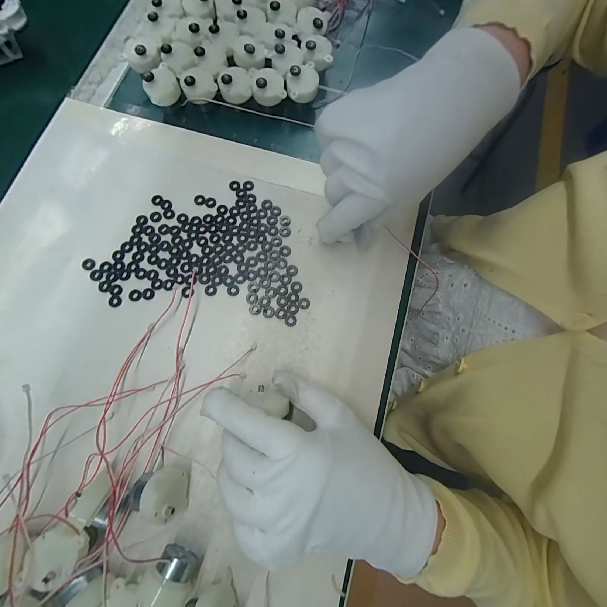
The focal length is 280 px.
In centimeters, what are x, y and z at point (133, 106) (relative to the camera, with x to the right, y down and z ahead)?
(-17.8, -20.7, 28.9)

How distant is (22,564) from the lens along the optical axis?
0.579 ft

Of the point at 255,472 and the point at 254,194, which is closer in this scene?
the point at 255,472

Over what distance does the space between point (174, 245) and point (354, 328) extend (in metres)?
0.18

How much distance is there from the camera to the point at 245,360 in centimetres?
23.6

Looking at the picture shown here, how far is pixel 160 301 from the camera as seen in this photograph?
0.798 ft

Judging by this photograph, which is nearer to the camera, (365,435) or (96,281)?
(365,435)

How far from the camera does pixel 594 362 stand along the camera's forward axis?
0.15m

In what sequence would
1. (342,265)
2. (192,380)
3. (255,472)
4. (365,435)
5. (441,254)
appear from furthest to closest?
(441,254), (342,265), (192,380), (365,435), (255,472)

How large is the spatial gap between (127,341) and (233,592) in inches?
7.90

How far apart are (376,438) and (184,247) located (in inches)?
9.04

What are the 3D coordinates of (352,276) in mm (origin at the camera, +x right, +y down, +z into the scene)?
(45, -25, 252)

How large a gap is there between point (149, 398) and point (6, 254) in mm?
187

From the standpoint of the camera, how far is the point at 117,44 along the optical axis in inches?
11.99

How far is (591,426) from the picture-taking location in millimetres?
149

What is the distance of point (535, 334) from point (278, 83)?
0.31 metres

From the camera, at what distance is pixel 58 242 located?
0.833ft

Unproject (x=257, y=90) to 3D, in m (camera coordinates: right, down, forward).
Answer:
(-0.045, -0.207, 0.268)

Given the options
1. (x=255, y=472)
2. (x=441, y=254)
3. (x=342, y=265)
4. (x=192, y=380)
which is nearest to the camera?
(x=255, y=472)

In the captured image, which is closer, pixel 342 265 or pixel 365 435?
pixel 365 435

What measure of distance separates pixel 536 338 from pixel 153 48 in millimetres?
425

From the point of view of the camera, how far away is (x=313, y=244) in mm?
261

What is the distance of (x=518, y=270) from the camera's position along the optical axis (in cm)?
20.7
